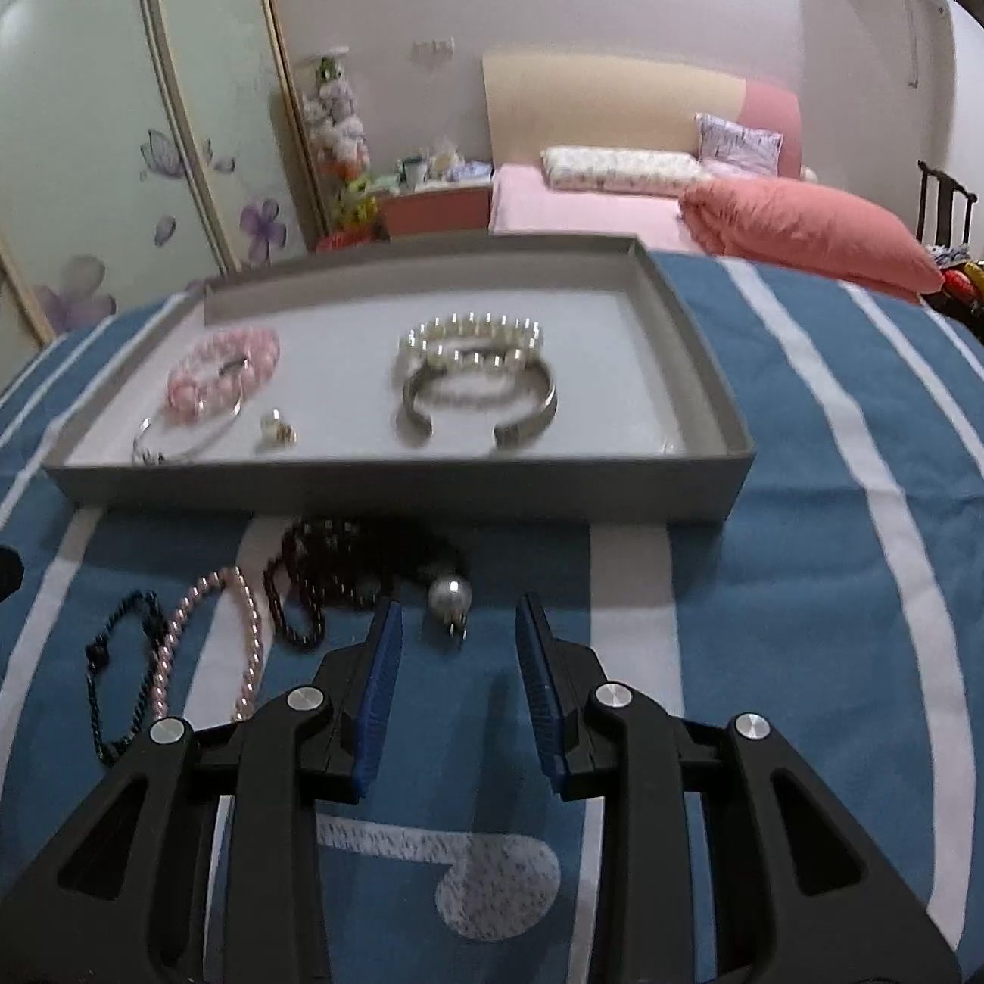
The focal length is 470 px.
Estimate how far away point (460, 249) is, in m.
0.280
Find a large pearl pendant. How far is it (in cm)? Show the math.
Position in the image: (449, 599)
Opposite edges: (444, 623), (454, 575)
Span in the image = sqrt((454 - 444)^2 + (623 - 575)^2) = 49 px
Real span ≈ 1.5 cm
Depth = focal length * real span / span in the image = 470 * 1.5 / 49 = 14.4 cm
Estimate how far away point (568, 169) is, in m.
1.369
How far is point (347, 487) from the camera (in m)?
0.153
